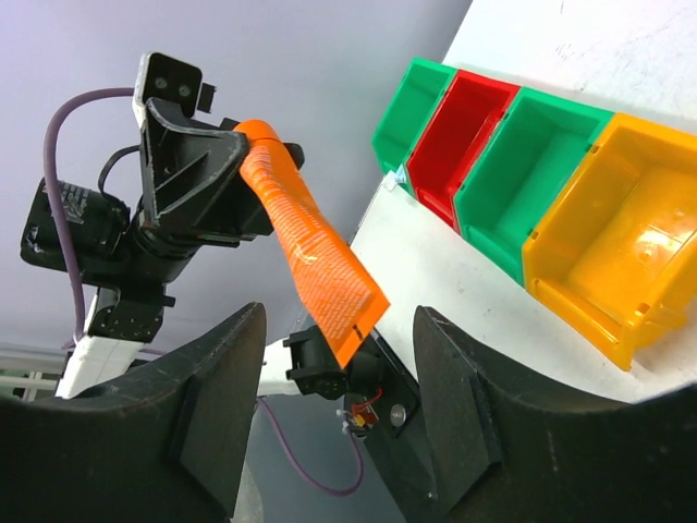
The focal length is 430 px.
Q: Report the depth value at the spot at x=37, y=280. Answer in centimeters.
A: 67.8 cm.
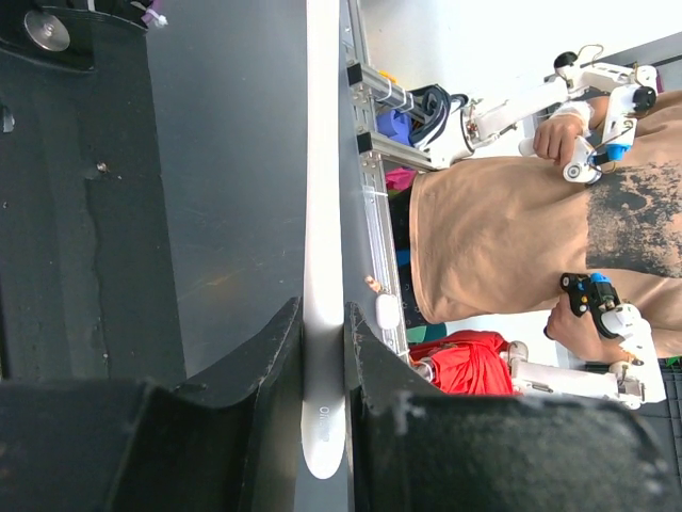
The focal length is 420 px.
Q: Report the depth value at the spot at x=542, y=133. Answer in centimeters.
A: 74.3 cm.
